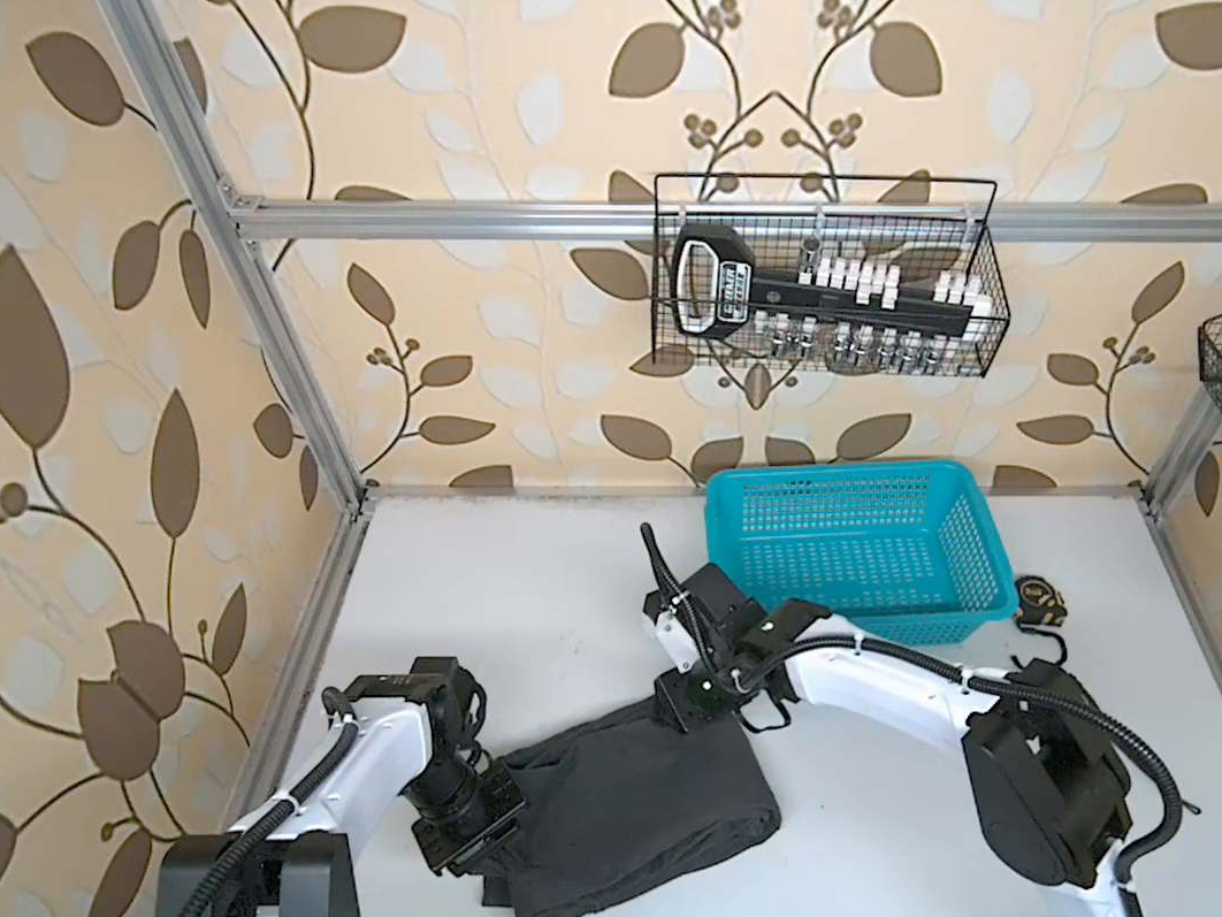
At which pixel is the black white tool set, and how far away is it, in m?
(717, 290), 0.866 m
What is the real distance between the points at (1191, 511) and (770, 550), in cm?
60.7
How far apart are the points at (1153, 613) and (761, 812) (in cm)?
61.4
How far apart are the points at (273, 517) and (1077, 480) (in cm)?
111.2
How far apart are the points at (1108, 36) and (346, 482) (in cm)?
107.0
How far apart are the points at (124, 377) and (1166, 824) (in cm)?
94.5
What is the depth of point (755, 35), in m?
0.809
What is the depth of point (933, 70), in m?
0.835
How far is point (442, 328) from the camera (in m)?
1.056
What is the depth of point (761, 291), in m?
0.864
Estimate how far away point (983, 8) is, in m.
0.789
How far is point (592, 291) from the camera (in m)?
1.016
